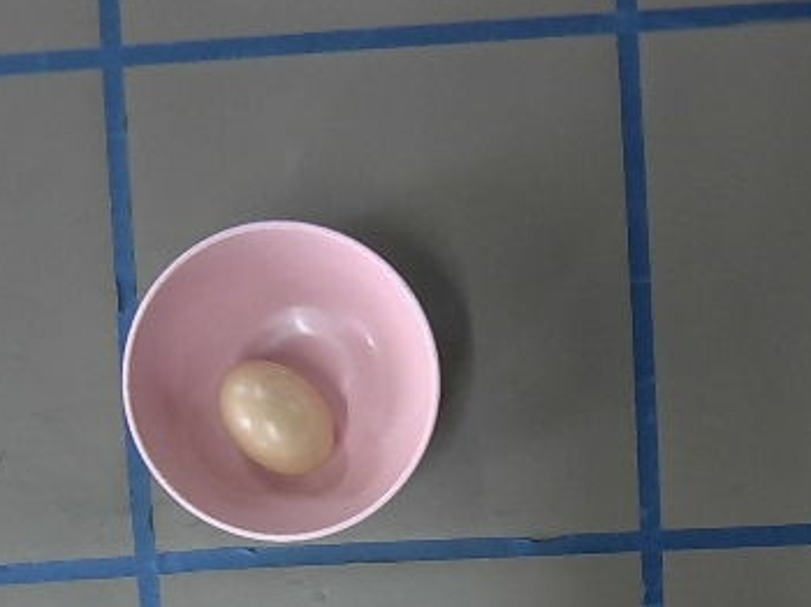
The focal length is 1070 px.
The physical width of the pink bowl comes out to 5.3 inches.
